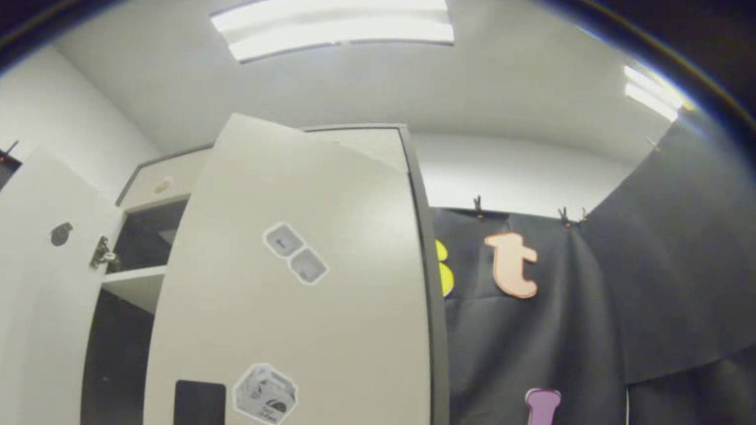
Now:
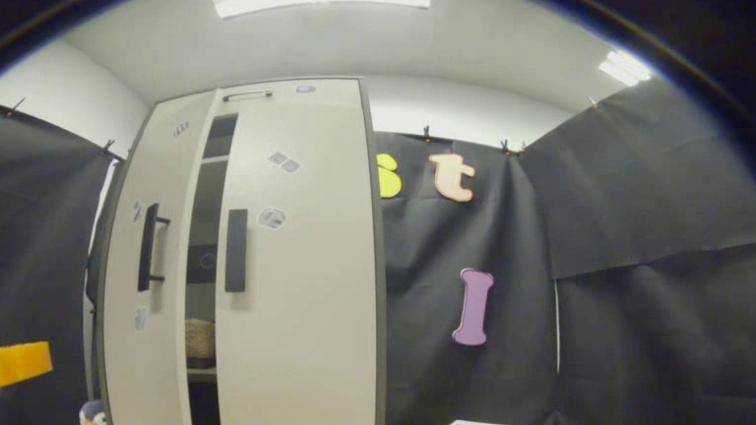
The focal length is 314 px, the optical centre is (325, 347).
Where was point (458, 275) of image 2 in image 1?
[522, 399]
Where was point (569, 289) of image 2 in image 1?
[642, 396]
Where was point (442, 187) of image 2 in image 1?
[502, 280]
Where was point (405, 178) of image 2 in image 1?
[457, 271]
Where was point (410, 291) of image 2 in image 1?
[465, 420]
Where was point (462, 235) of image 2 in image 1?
[526, 343]
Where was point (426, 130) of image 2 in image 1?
[477, 202]
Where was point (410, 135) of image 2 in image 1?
[460, 210]
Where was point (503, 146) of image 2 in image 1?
[562, 215]
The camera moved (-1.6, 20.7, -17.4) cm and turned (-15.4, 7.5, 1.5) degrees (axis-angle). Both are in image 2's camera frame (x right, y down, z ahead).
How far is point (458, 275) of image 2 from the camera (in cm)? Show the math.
In image 1: (522, 399)
Lens distortion: too large to triangulate
Estimated depth: about 97.6 cm
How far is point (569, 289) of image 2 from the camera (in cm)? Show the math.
In image 1: (642, 396)
Lens distortion: too large to triangulate
Estimated depth: about 84.3 cm
